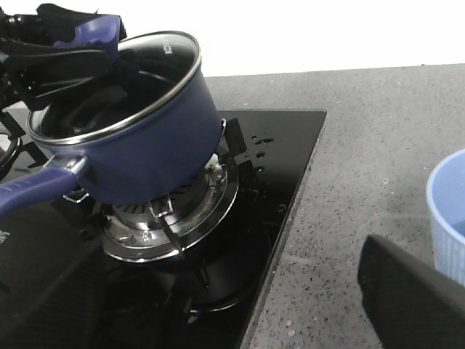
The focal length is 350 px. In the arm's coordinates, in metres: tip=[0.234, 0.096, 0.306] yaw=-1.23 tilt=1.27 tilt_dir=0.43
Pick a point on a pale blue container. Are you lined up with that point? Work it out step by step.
Pale blue container: pixel (450, 211)
Going straight down, the gripper lands: below the image
Error right in the image ≈ 0.114 m
Error up in the image ≈ 0.091 m
Image right, in the arm's axes = (cos(yaw), sin(yaw)) = (cos(-1.23), sin(-1.23)) = (0.334, -0.942)
Image up, in the arm's axes = (-sin(yaw), cos(yaw)) = (0.942, 0.334)
Move = error right · image right + error up · image up = 0.114 · (0.334, -0.942) + 0.091 · (0.942, 0.334) = (0.124, -0.077) m
Target = tip + move = (0.234, 0.096) + (0.124, -0.077) = (0.358, 0.019) m
Length of the move = √(0.124² + (-0.077)²) = 0.146 m
Lined up (within 0.02 m)? 0.146 ≥ 0.02, so no
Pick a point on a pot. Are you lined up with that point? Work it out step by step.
Pot: pixel (146, 153)
Going straight down, the gripper lands: below the image
Error right in the image ≈ -0.082 m
Error up in the image ≈ 0.151 m
Image right, in the arm's axes = (cos(yaw), sin(yaw)) = (cos(-1.23), sin(-1.23)) = (0.334, -0.942)
Image up, in the arm's axes = (-sin(yaw), cos(yaw)) = (0.942, 0.334)
Move = error right · image right + error up · image up = -0.082 · (0.334, -0.942) + 0.151 · (0.942, 0.334) = (0.115, 0.128) m
Target = tip + move = (0.234, 0.096) + (0.115, 0.128) = (0.349, 0.224) m
Length of the move = √(0.115² + 0.128²) = 0.172 m
Lined up (within 0.02 m)? 0.172 ≥ 0.02, so no
